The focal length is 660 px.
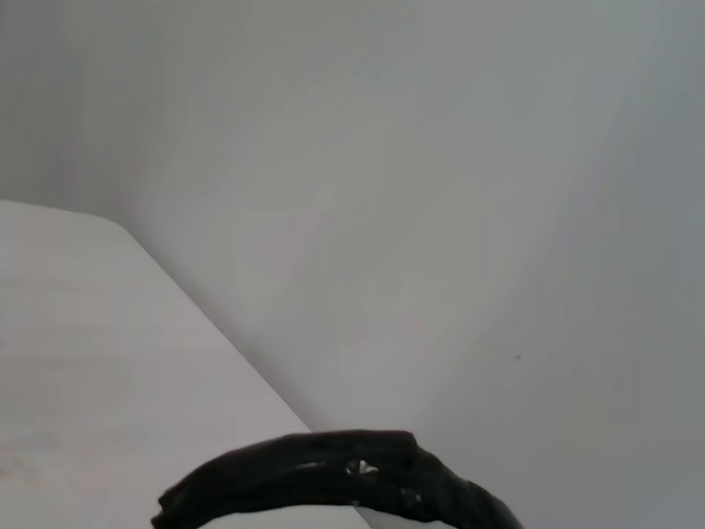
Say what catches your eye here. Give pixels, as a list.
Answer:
- handle (320, 478)

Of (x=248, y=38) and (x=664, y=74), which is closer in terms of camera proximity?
(x=664, y=74)

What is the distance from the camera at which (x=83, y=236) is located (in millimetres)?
652

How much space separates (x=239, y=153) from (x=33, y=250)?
0.195 metres

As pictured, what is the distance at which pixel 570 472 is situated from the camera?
0.413m

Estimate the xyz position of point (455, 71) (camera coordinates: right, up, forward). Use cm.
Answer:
(6.8, 14.0, 48.1)

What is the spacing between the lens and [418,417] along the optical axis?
483 mm

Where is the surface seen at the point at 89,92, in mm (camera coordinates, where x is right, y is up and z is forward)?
(-320, 206, 796)

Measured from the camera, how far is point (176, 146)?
26.93 inches

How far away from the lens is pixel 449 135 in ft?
1.575

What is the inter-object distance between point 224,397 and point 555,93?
1.049ft

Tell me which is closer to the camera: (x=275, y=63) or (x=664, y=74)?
(x=664, y=74)

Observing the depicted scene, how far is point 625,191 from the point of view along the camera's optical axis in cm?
40.2

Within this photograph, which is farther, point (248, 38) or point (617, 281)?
point (248, 38)

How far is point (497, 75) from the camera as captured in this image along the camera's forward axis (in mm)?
459

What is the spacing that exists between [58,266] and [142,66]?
271mm

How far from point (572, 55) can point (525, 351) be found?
0.627 ft

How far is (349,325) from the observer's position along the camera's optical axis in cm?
52.8
